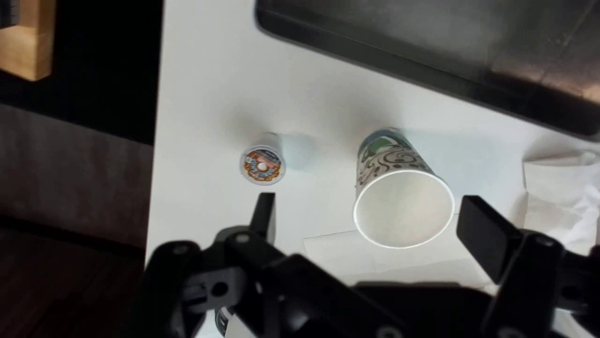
> What's the depth to the surface at (168, 47)? Reply in plain English.
Somewhere near 35.5 cm.
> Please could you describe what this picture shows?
The picture looks down past a black gripper at a white table holding an empty cup, a small pod with a colourful top, some white paper and part of a dark tray.
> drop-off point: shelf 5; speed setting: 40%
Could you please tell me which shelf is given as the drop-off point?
The drop-off point is shelf 5.
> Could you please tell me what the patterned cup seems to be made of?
Paper or thin card
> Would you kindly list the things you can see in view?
There is a patterned cup, a small pod with a printed top, a dark tray, some white paper and black gripper parts on or above a white table.
> So how far away from us is the printed orange-brown lid located at (262, 162) in this picture? Reply in plain English.
It's roughly 36.5 cm from the lens.
